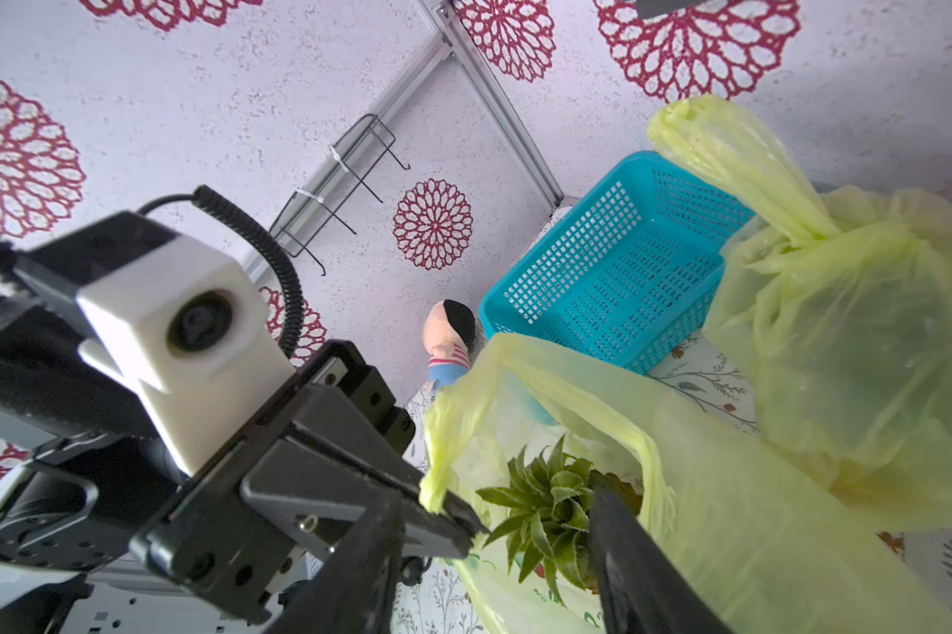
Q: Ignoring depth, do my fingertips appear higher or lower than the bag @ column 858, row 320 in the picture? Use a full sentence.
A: The fingertips are lower in the picture.
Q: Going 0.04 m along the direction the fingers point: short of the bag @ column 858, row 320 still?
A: Yep
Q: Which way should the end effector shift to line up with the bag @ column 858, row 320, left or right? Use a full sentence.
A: The bag @ column 858, row 320 is positioned to the gripper's right.
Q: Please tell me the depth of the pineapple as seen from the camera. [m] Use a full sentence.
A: From the viewpoint of this photo, the pineapple is 0.269 m away.
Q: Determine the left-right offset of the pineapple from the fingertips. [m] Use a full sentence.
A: With respect to the gripper tips, the lateral displacement of the pineapple is 0.038 m to the right.
